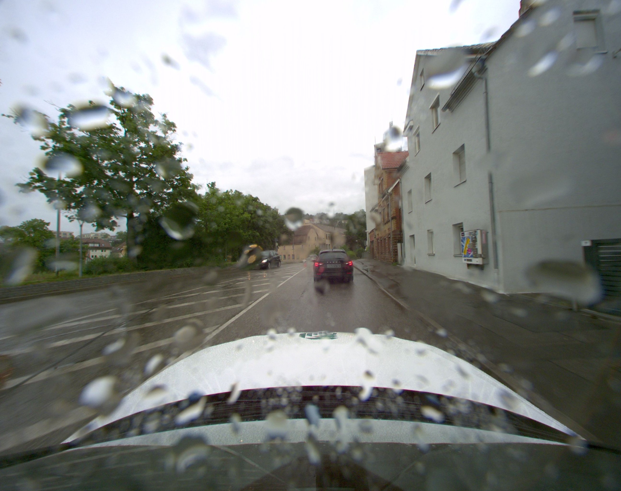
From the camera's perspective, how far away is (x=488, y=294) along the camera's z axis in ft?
21.0

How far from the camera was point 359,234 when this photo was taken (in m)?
75.9

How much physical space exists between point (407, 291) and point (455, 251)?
3.05m

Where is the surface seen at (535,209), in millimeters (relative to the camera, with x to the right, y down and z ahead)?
(5988, -919, 6301)

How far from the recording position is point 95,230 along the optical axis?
1448cm

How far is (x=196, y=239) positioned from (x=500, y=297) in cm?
1674

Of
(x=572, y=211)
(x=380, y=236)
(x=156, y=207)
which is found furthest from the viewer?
(x=380, y=236)

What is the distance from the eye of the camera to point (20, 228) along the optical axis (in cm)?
4941

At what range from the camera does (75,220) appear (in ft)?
44.7

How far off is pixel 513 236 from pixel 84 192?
19.8 meters

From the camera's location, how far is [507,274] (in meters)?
6.27

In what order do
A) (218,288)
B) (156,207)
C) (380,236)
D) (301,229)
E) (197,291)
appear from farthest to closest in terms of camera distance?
(301,229) > (380,236) > (156,207) > (218,288) > (197,291)

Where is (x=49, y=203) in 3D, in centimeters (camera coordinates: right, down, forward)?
(-1376, -206, 1207)

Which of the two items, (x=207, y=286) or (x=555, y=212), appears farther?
(x=207, y=286)

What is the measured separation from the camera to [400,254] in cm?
1697

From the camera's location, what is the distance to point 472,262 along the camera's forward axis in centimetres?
721

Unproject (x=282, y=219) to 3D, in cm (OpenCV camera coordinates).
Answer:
(-666, -512, 4825)

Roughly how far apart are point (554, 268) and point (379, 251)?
18831mm

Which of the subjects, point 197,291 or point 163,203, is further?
point 163,203

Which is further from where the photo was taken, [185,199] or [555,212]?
[185,199]

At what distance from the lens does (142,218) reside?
49.0 feet

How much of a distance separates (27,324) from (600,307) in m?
11.4

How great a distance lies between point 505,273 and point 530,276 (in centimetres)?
61
